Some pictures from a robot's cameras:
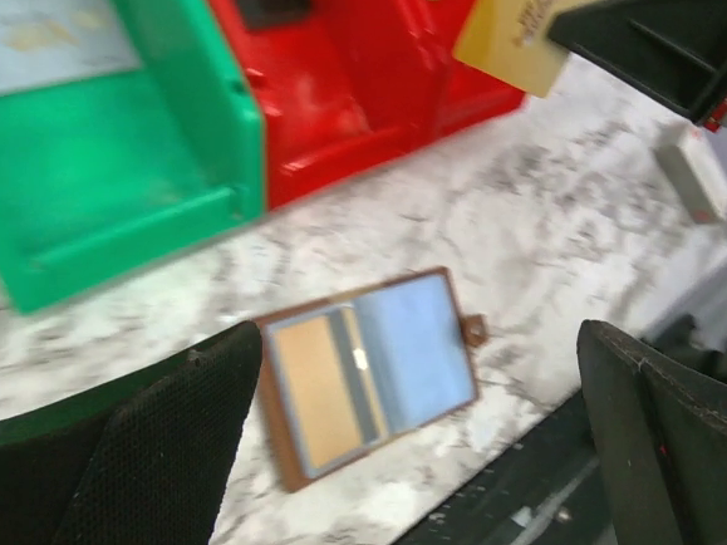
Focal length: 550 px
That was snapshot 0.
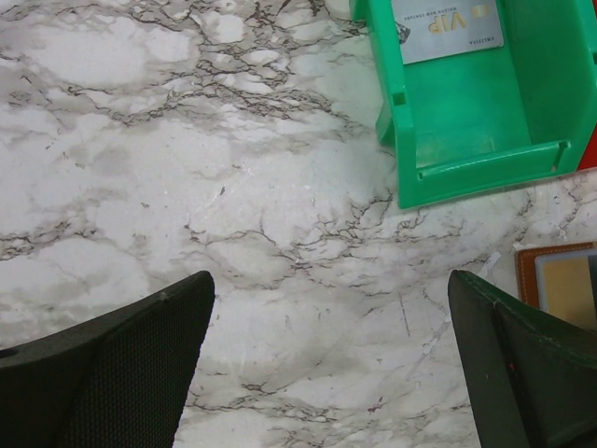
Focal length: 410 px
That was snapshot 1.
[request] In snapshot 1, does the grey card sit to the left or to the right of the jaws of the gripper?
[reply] right
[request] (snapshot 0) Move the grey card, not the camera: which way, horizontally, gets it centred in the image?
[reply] right
